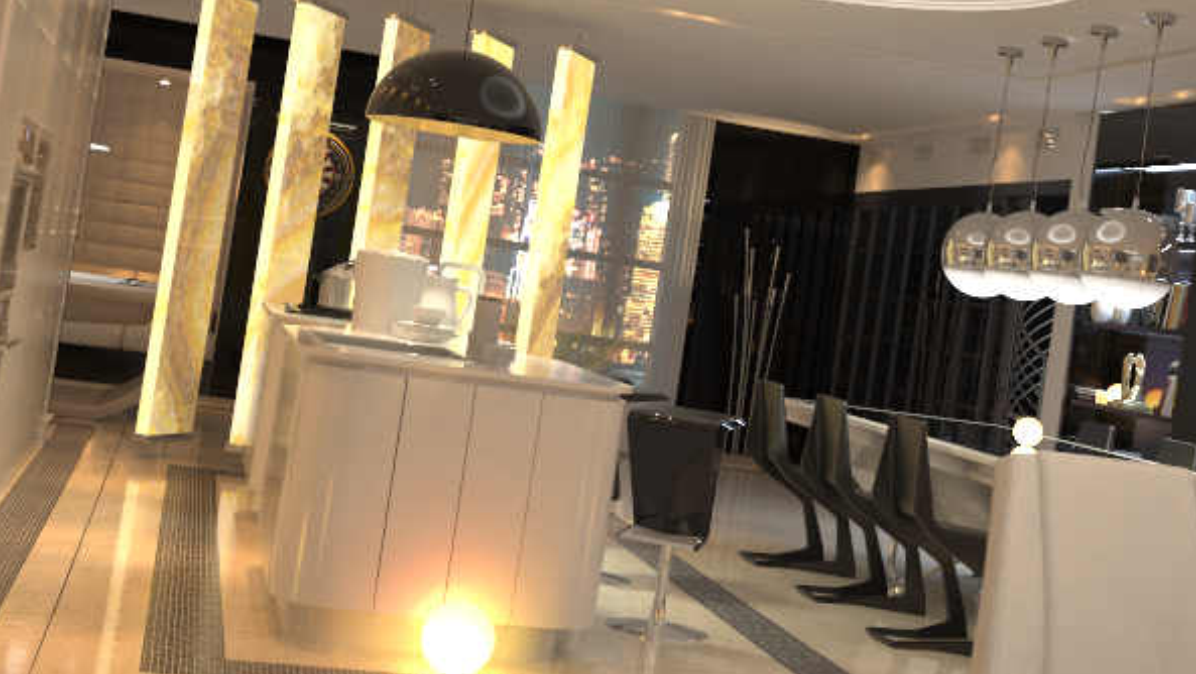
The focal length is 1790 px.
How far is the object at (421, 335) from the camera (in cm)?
683.8
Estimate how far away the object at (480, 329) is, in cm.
594.1
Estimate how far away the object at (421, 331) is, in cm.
683.8
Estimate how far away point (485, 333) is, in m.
5.803
